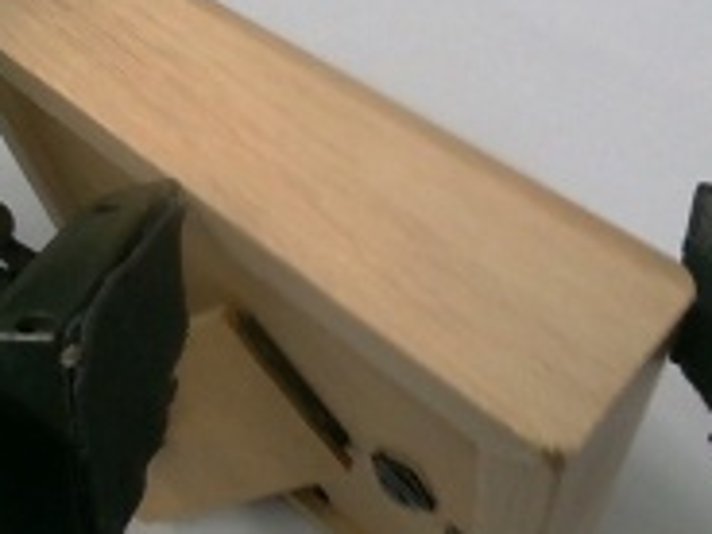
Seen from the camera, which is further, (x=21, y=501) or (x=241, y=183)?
(x=241, y=183)

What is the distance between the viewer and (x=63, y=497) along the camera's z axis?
0.071 meters

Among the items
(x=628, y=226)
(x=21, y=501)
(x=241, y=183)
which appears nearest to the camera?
(x=21, y=501)

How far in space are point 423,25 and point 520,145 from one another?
0.220 ft

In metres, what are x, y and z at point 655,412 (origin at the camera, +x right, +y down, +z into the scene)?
(0.072, 0.035, 0.206)

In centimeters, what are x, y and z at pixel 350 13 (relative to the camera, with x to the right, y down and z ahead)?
(-0.2, -9.4, 30.5)

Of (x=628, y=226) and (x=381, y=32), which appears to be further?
(x=381, y=32)

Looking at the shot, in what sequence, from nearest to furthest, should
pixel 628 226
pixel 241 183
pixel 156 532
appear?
pixel 241 183 < pixel 156 532 < pixel 628 226

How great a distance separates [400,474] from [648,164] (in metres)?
0.150

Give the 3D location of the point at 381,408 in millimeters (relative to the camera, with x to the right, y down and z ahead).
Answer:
(4, 21, 132)

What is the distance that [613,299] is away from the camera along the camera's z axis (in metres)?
0.085

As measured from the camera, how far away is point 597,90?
0.893ft

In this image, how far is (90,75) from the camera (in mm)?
120

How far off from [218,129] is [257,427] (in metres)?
0.067

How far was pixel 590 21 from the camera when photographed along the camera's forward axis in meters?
0.293

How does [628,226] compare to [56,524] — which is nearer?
[56,524]

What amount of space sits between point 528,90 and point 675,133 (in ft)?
0.157

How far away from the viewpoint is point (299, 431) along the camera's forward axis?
0.494ft

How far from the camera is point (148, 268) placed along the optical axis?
0.083 m

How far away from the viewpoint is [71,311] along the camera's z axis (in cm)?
6.9

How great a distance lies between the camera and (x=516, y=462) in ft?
0.317

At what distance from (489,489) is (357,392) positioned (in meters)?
0.031
